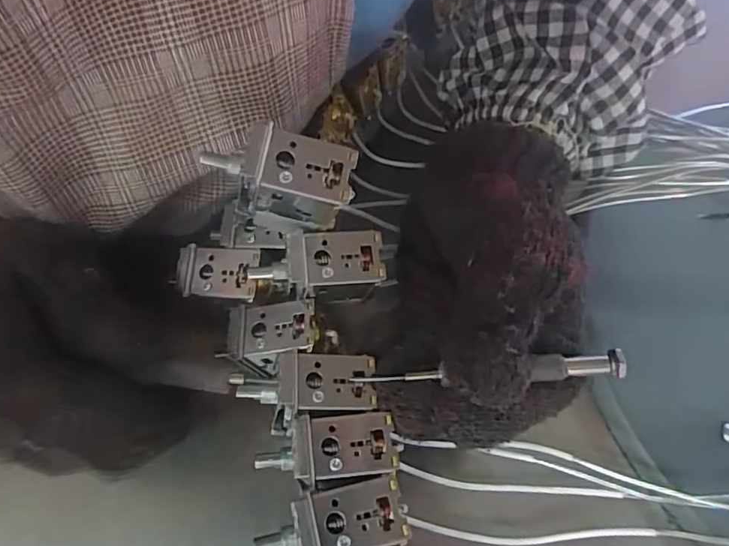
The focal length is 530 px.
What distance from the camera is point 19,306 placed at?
172mm

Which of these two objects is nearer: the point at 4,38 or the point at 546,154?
the point at 4,38

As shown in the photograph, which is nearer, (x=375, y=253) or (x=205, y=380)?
(x=205, y=380)

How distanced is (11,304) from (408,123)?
242 millimetres

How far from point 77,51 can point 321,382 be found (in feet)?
0.480

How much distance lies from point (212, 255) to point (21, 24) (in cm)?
10.8

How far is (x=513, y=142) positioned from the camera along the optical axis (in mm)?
227

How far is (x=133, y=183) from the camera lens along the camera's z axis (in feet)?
0.691

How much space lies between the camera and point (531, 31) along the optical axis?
0.236 m

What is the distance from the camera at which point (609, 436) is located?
27.2 cm

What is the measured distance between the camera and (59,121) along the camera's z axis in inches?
7.45

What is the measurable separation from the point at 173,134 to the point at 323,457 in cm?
13.7

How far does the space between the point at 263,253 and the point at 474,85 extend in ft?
0.416

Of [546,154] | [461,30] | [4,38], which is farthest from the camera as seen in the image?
[461,30]

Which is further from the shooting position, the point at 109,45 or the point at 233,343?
the point at 233,343

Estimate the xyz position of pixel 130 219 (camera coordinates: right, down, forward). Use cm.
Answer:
(-10.2, -2.3, 22.4)

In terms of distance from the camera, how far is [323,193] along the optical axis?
0.184 metres

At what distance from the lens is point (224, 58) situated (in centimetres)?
19.3

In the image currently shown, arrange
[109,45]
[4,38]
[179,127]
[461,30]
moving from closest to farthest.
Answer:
[4,38] → [109,45] → [179,127] → [461,30]

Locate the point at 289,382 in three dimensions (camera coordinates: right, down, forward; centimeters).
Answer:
(-2.9, 4.2, 20.1)

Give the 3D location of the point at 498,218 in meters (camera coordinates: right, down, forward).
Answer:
(0.050, -0.020, 0.204)

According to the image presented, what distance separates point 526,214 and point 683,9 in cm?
12.7

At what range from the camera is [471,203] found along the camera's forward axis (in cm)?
21.4
